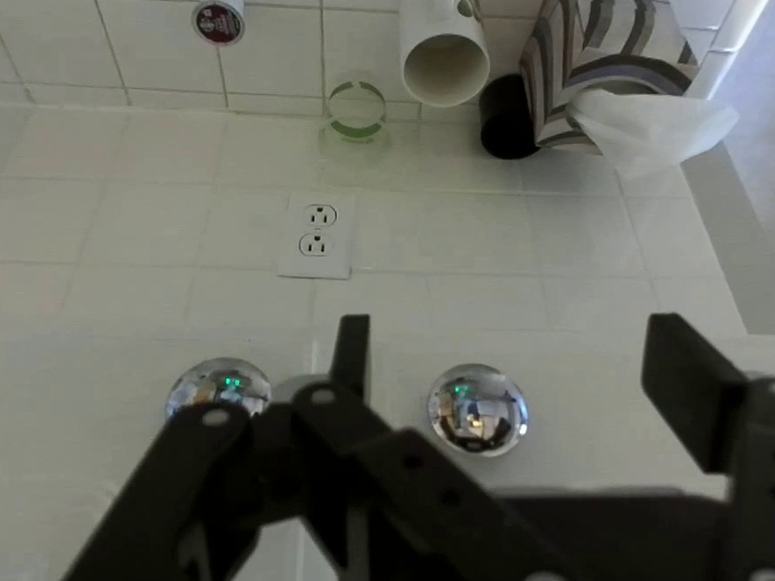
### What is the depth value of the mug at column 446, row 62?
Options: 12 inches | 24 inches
24 inches

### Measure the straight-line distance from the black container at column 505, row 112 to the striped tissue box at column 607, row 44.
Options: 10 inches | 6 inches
6 inches

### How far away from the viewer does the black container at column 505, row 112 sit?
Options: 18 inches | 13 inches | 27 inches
27 inches

